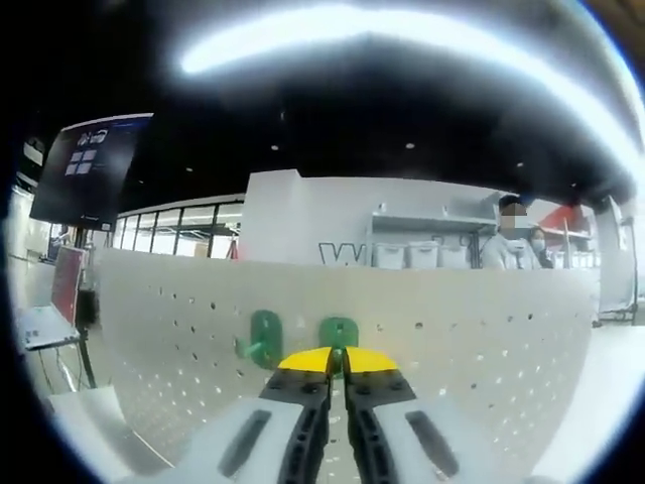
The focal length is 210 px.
Between pixel (295,88) and pixel (390,226), the one more in the foreground is pixel (295,88).
Between pixel (462,136) and pixel (484,183), the one more in the foreground is pixel (462,136).
Between pixel (404,213) and pixel (310,387), the one more in the foreground is pixel (310,387).
The distance between the lens and pixel (267,125) is seven feet.
The distance of pixel (310,387) from pixel (295,88) is about seven feet.
